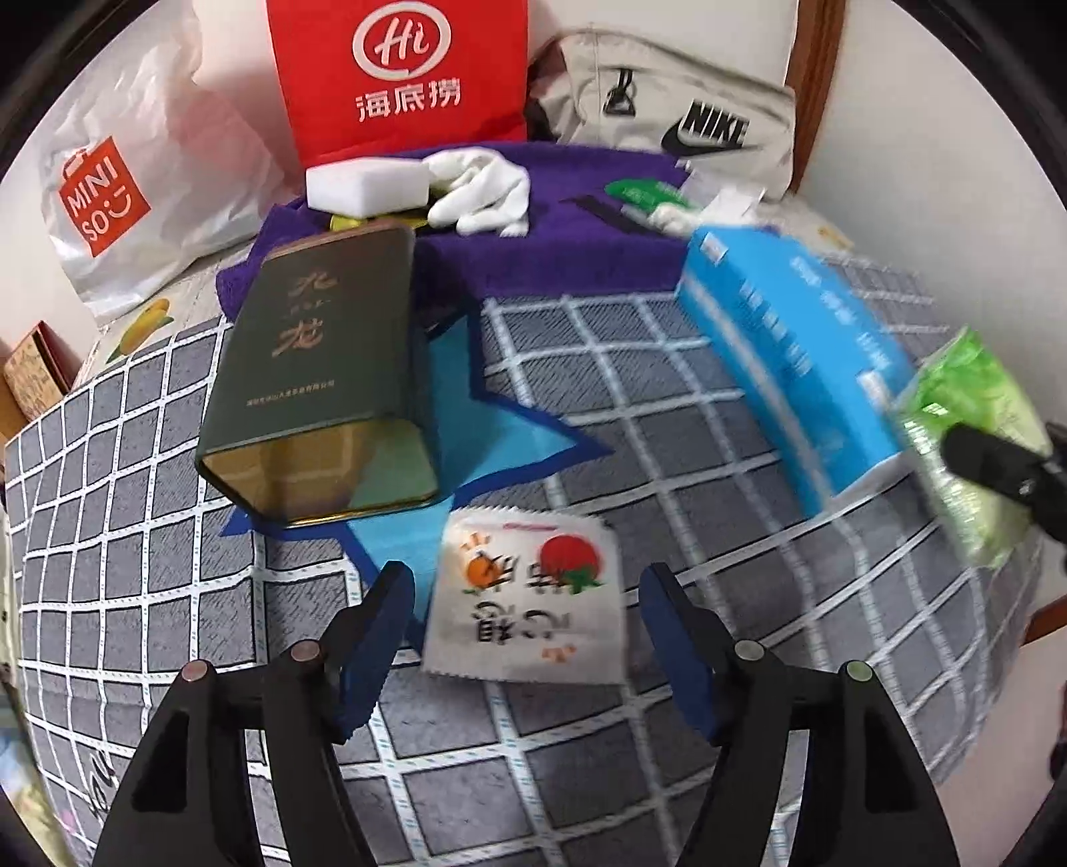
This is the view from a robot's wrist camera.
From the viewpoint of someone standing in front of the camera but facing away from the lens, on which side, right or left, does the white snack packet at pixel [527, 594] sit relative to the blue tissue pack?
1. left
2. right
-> 1
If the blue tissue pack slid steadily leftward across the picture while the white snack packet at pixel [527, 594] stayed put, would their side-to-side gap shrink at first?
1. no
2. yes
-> 2
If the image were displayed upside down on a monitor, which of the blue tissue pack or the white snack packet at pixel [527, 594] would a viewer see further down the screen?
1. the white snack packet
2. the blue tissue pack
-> 2
